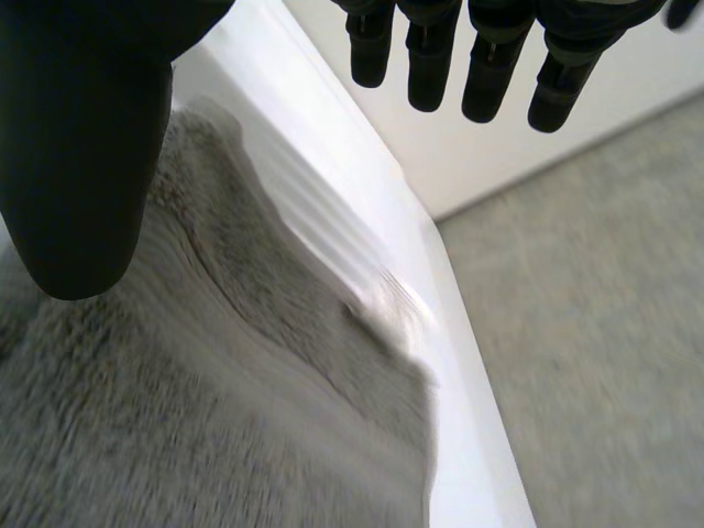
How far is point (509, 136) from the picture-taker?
0.755 m

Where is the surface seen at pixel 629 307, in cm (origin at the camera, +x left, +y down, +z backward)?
(-39.9, 6.7, -60.9)

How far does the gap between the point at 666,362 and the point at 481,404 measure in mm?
246

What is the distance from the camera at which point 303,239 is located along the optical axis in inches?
11.53

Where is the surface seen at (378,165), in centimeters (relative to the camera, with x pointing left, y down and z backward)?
(-4.3, -13.3, -60.9)

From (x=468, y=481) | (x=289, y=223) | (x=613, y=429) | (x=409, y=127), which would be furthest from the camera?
(x=409, y=127)

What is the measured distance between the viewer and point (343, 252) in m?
0.351

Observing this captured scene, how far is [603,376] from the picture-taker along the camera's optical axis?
0.584 meters

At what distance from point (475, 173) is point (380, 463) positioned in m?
0.653

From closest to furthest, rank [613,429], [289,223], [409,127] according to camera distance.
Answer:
[289,223]
[613,429]
[409,127]

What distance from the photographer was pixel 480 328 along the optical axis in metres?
0.719

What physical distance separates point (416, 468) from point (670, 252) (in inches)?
21.57

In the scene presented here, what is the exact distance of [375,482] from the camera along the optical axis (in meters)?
0.242

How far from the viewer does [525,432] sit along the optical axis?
601 millimetres

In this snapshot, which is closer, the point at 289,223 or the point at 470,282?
the point at 289,223

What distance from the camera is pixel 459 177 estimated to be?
0.807 m

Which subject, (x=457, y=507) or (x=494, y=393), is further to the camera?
(x=494, y=393)

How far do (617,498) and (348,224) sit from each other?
46.5cm

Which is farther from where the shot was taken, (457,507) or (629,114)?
(629,114)

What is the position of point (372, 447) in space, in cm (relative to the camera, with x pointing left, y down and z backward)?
(-1.4, 11.1, -25.6)

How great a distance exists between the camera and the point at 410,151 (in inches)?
29.30

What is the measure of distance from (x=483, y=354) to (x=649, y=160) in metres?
0.424

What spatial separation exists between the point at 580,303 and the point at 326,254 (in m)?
0.500
